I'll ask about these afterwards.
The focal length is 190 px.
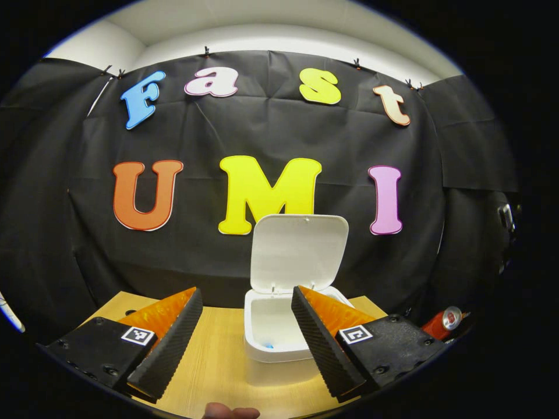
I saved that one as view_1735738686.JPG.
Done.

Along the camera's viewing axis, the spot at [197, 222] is 57.4 centimeters out.
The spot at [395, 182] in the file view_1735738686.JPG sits 64.5 centimeters from the camera.
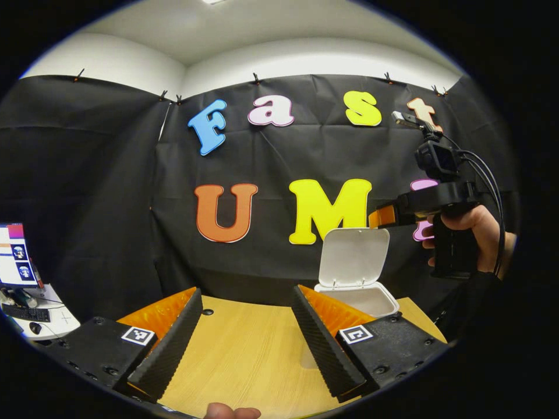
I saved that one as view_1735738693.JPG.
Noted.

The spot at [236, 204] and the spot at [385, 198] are 62.4 centimeters apart.
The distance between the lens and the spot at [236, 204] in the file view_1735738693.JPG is 77.0 centimeters.
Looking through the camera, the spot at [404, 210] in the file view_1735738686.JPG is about 66.5 centimeters away.
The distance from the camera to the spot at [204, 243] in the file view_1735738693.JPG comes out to 77.6 centimeters.
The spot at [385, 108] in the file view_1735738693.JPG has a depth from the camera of 69.0 centimeters.
